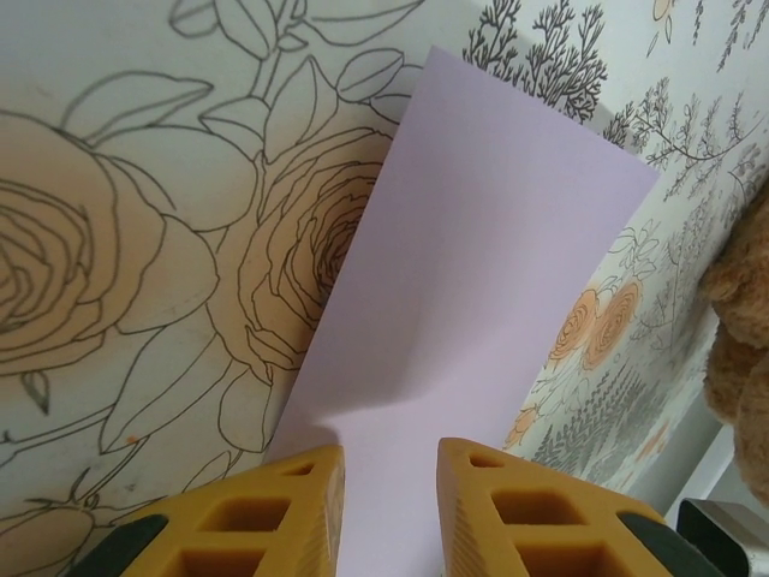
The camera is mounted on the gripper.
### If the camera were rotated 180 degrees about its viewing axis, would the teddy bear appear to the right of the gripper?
no

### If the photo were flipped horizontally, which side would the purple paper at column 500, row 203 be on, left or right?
left

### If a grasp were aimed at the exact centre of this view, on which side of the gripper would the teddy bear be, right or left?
right

